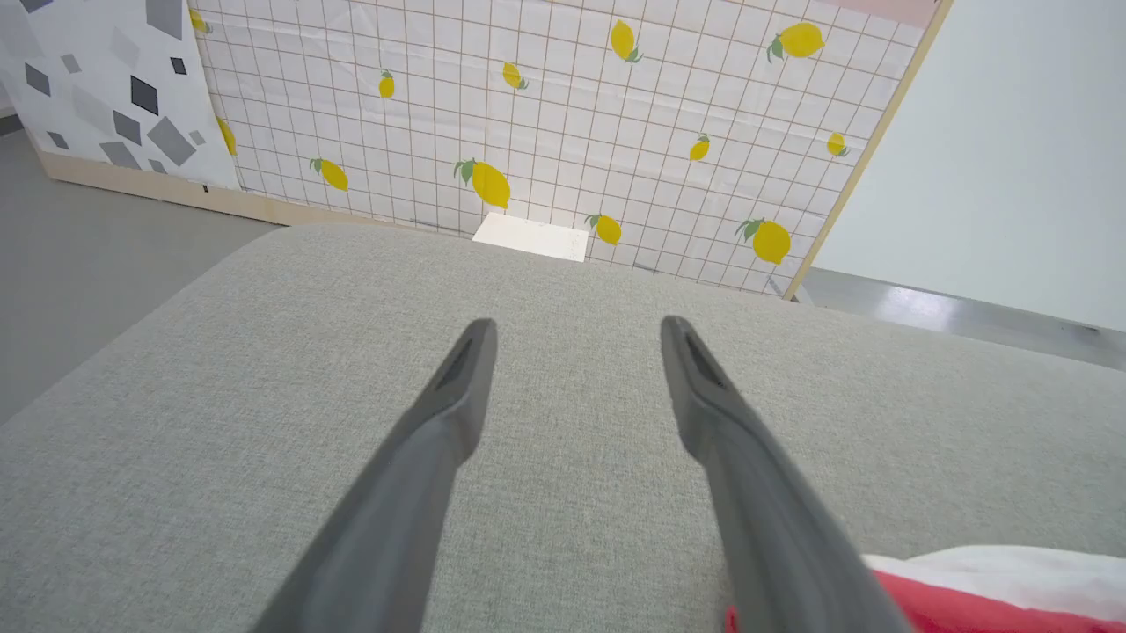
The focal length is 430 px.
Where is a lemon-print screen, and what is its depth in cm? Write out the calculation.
Pixel: (530, 115)
Opposite edges: (238, 149), (873, 149)
Span in pixels = 873 - 238 = 635 px
Actual span ≈ 123.4 cm
Distance from the camera = focal length * actual span / span in pixels = 430 * 123.4 / 635 = 83.6 cm
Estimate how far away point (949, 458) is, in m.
0.27
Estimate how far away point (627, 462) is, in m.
0.23
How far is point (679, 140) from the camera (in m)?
0.78
